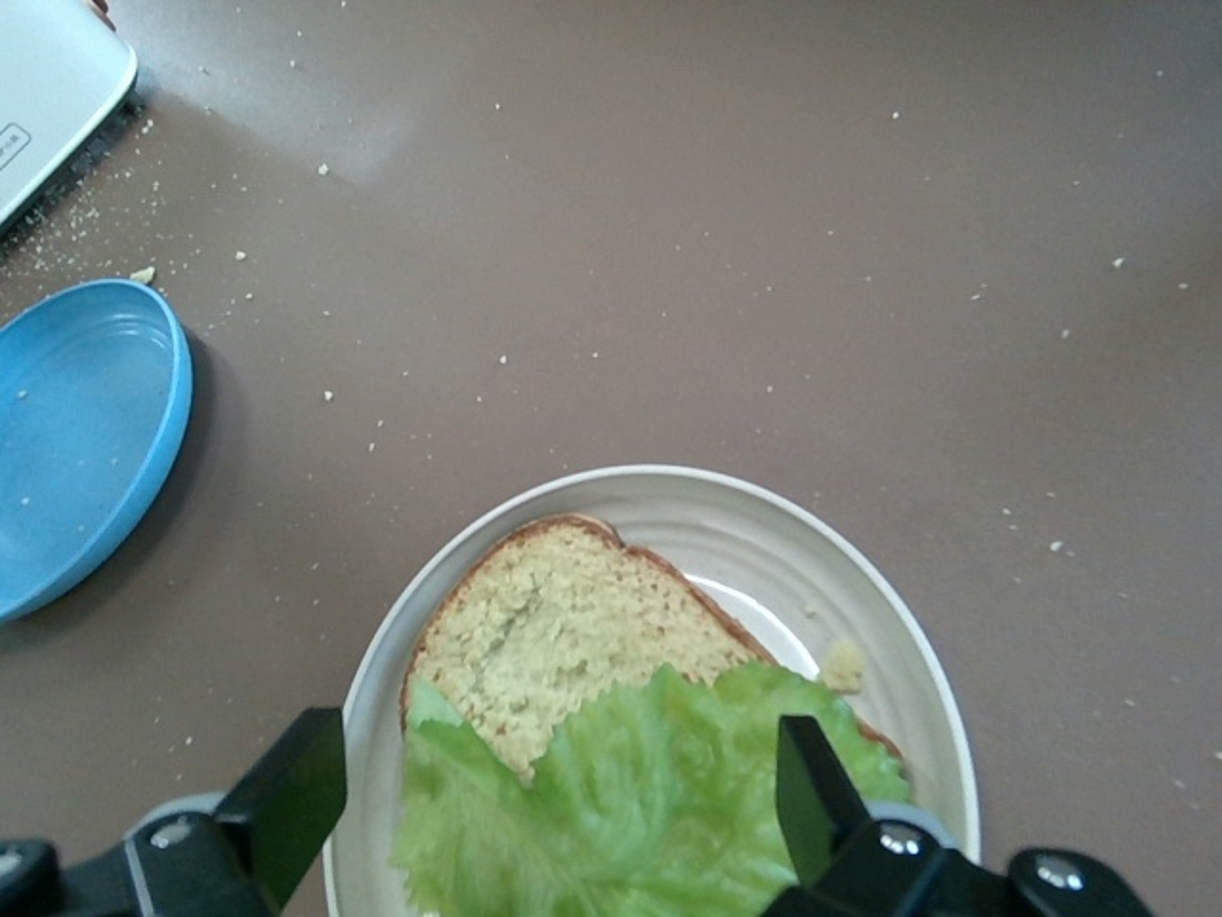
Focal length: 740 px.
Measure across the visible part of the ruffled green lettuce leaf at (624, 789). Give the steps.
Real span: about 15.2 cm
Edge pixels: (403, 789), (907, 789)
Span in pixels = 907 - 403 = 504 px
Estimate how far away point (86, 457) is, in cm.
39.1
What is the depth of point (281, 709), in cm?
29.4
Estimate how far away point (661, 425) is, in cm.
29.3
